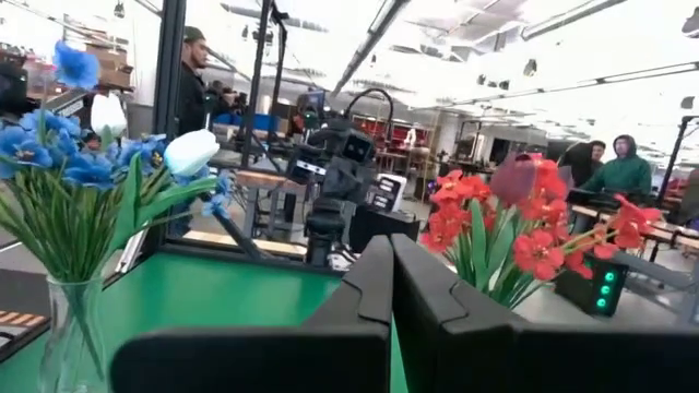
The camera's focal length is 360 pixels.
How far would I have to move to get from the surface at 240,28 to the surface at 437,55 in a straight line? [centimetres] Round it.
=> approximately 273 cm
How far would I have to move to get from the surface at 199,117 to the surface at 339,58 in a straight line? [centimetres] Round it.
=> approximately 316 cm
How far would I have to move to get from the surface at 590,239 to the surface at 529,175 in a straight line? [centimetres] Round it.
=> approximately 9 cm
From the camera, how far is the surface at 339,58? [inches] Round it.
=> approximately 192 in
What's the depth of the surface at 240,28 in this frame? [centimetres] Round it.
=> approximately 471 cm
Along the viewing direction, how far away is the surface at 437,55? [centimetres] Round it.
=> approximately 501 cm
